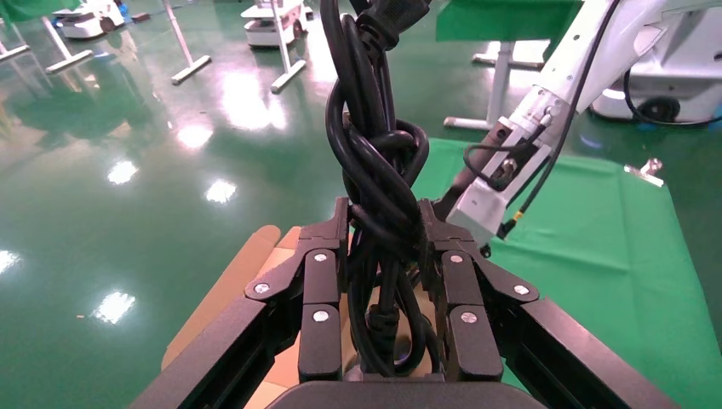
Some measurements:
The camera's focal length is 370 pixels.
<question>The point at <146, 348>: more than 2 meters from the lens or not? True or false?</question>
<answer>false</answer>
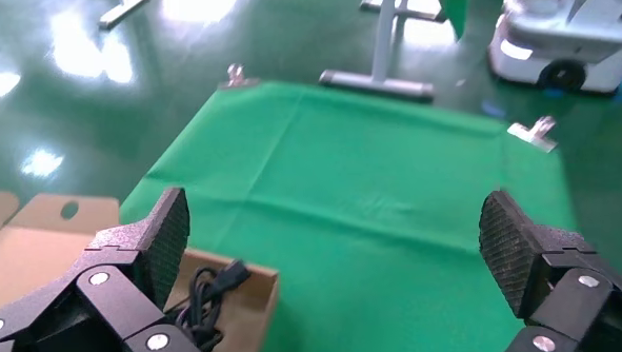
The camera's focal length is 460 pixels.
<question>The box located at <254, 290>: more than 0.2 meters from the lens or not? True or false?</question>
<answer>true</answer>
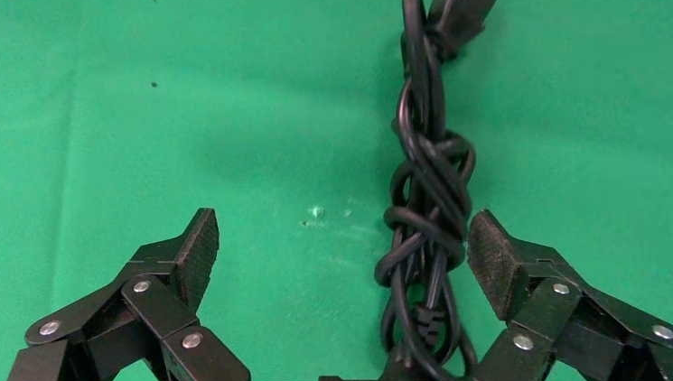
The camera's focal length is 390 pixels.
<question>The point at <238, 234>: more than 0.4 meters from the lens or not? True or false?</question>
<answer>false</answer>
